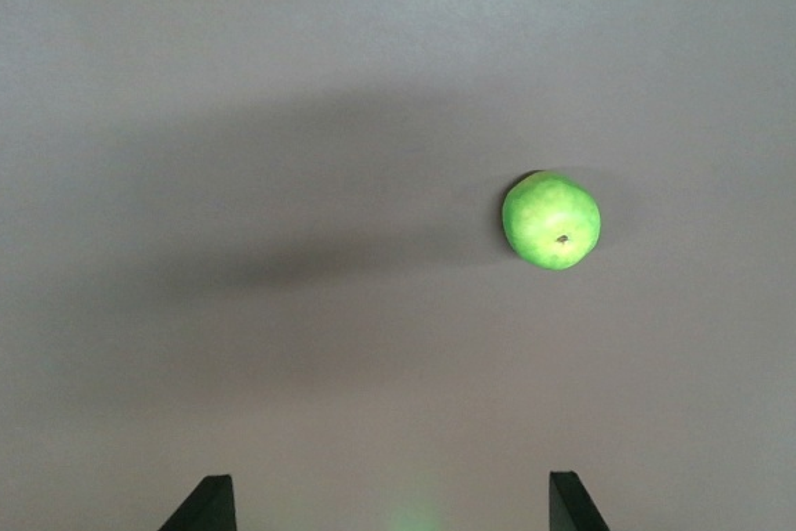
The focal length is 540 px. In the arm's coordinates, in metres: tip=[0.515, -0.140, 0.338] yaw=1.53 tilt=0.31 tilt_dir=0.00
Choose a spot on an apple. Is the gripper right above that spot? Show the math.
Apple: pixel (549, 213)
Spot straight below the gripper: (406, 196)
Error right in the image ≈ 0.113 m
Error up in the image ≈ 0.002 m
Image right, in the arm's axes = (cos(yaw), sin(yaw)) = (cos(1.53), sin(1.53)) = (0.041, 0.999)
Image up, in the arm's axes = (-sin(yaw), cos(yaw)) = (-0.999, 0.041)
Move = error right · image right + error up · image up = 0.113 · (0.041, 0.999) + 0.002 · (-0.999, 0.041) = (0.003, 0.113) m
Target = tip + move = (0.515, -0.140) + (0.003, 0.113) = (0.518, -0.027) m
Length of the move = √(0.003² + 0.113²) = 0.113 m
Lined up (within 0.02 m)? 0.113 ≥ 0.02, so no
